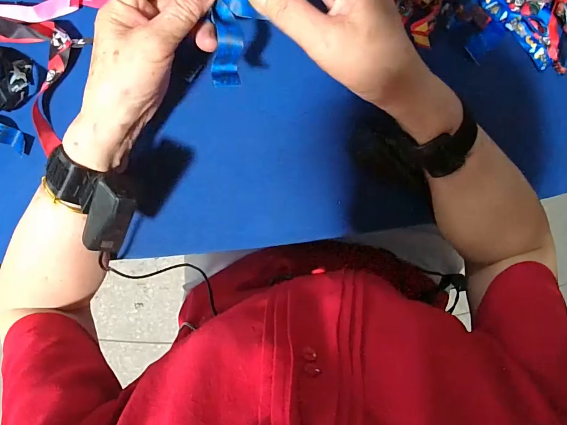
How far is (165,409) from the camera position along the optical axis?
0.736 ft

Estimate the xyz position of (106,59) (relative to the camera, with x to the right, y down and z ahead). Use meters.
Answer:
(-0.115, -0.101, 0.219)

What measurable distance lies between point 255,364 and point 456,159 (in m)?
0.20

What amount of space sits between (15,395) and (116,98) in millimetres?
247

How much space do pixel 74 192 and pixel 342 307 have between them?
22.6cm

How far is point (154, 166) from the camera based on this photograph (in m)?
0.33

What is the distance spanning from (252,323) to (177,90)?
0.21 meters

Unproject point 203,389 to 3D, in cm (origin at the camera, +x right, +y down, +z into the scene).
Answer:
(-4.7, 11.9, 23.3)

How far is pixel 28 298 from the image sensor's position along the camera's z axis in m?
0.28

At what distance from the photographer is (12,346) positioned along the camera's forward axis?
266 millimetres

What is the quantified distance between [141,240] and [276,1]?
9.76 inches

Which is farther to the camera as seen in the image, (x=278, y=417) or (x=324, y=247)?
(x=324, y=247)

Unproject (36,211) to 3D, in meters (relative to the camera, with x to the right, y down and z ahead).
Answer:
(-0.199, 0.003, 0.266)

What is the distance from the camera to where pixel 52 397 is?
0.22m

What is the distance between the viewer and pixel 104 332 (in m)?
1.18

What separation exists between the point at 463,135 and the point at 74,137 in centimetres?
28.5

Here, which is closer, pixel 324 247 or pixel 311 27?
pixel 311 27

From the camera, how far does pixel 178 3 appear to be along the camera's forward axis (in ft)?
0.73

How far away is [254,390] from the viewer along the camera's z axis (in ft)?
0.77

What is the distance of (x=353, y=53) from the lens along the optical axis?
0.21 meters
